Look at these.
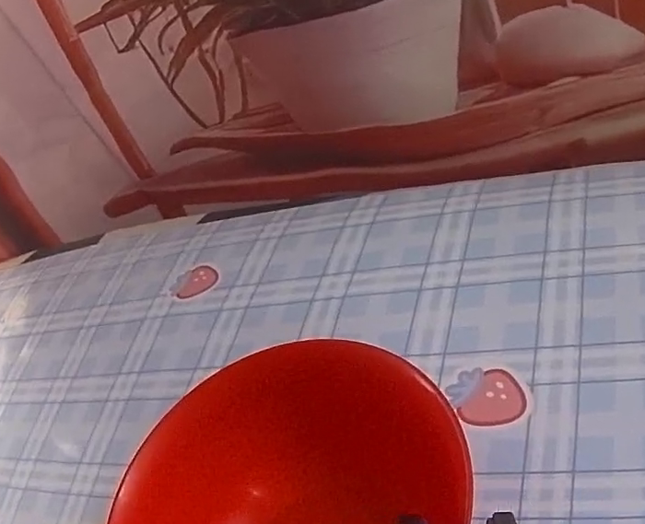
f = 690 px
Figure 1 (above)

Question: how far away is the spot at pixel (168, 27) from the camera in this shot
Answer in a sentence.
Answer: Along the camera's viewing axis, the spot at pixel (168, 27) is 0.421m out.

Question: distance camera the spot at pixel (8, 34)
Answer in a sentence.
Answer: The scene depth at the spot at pixel (8, 34) is 0.449m.

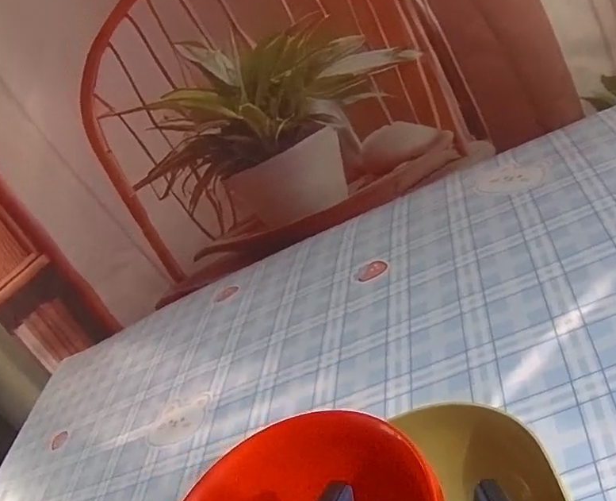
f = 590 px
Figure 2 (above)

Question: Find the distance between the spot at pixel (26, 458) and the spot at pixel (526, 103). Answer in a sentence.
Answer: distance from the spot at pixel (26, 458) to the spot at pixel (526, 103) is roughly 0.667m

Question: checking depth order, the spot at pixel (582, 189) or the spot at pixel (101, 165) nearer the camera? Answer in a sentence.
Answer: Of the spot at pixel (582, 189) and the spot at pixel (101, 165), the lower depth value goes to the spot at pixel (582, 189).

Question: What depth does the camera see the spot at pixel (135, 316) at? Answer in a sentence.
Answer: The spot at pixel (135, 316) lies at roughly 0.800m from the camera.

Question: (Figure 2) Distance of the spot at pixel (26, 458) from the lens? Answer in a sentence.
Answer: The distance from the camera to the spot at pixel (26, 458) is 0.564m.

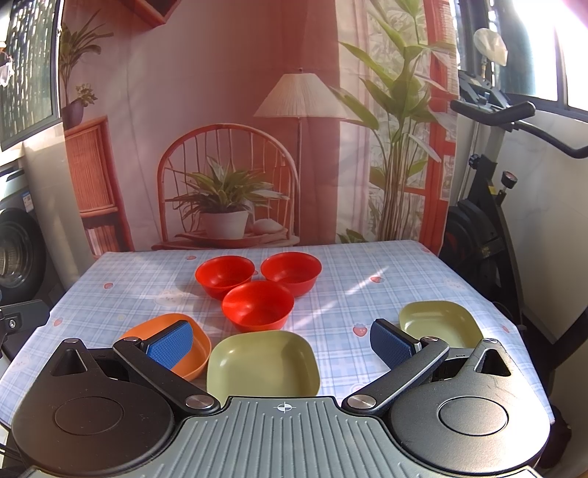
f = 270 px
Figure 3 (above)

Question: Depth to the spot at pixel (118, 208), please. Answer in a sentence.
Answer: The image puts the spot at pixel (118, 208) at a depth of 0.746m.

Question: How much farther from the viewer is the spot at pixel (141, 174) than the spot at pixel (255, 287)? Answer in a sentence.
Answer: The front-to-back separation from the spot at pixel (255, 287) back to the spot at pixel (141, 174) is 0.219m.

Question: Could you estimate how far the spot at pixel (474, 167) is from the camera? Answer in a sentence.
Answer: Relative to the camera, the spot at pixel (474, 167) sits at a depth of 0.731m.

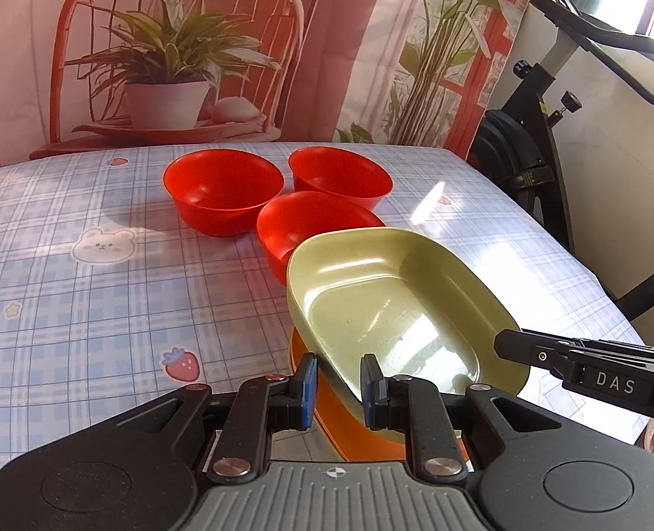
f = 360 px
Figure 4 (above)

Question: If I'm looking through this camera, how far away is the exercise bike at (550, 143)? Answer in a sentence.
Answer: The exercise bike at (550, 143) is at a depth of 0.734m.

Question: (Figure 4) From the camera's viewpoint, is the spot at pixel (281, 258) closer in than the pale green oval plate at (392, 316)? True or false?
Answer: false

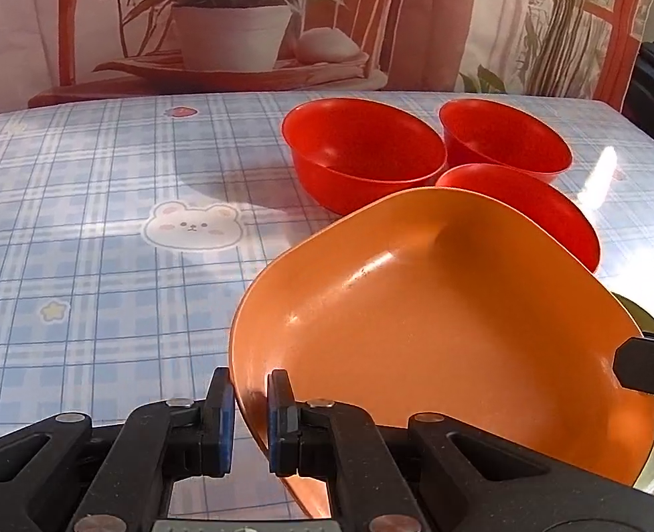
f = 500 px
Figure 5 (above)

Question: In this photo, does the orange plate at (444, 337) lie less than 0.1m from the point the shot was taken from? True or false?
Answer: false

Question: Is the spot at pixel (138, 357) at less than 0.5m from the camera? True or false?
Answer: true

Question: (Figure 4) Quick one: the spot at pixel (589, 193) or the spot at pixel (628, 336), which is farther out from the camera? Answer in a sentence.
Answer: Given the spot at pixel (628, 336) and the spot at pixel (589, 193), the farther one from the lens is the spot at pixel (589, 193).

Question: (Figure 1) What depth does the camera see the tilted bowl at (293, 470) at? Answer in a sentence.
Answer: Seen from the camera, the tilted bowl at (293, 470) lies at a depth of 0.204m.

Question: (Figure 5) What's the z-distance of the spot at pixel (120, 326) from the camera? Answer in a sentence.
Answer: The spot at pixel (120, 326) sits 0.260m from the camera.

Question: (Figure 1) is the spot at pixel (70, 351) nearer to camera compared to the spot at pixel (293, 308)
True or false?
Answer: false

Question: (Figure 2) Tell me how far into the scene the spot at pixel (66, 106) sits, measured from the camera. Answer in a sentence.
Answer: Measured from the camera, the spot at pixel (66, 106) is 0.656m away.

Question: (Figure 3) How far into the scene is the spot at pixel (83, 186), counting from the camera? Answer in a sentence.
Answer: The estimated depth of the spot at pixel (83, 186) from the camera is 0.700m.

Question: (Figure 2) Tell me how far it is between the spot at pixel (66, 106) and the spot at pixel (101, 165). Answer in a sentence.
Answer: A straight line from the spot at pixel (66, 106) to the spot at pixel (101, 165) would be 0.087m long.

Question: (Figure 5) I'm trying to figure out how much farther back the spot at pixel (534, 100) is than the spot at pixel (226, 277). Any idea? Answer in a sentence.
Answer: With the spot at pixel (226, 277) set to zero depth, the spot at pixel (534, 100) sits at 0.292m.

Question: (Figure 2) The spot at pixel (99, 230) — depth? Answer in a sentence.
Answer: In camera coordinates, the spot at pixel (99, 230) has a depth of 0.740m.

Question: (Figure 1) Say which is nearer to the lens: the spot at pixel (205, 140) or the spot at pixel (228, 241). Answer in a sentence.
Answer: Measured from the camera, the closer of the spot at pixel (205, 140) and the spot at pixel (228, 241) is the spot at pixel (228, 241).

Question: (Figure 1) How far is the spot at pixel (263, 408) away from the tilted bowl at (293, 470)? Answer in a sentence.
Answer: The spot at pixel (263, 408) and the tilted bowl at (293, 470) are 0.021m apart.

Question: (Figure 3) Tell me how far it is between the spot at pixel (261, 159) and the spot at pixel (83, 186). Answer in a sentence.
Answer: The estimated distance from the spot at pixel (83, 186) to the spot at pixel (261, 159) is 0.589m.

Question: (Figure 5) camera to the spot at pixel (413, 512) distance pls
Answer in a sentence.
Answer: From the lens, the spot at pixel (413, 512) is about 0.064m away.

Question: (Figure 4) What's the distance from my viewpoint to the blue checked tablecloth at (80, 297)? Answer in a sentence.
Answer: The blue checked tablecloth at (80, 297) has a depth from the camera of 0.247m.

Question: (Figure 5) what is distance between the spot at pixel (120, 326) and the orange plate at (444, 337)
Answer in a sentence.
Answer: The actual distance between the spot at pixel (120, 326) and the orange plate at (444, 337) is close to 0.174m.

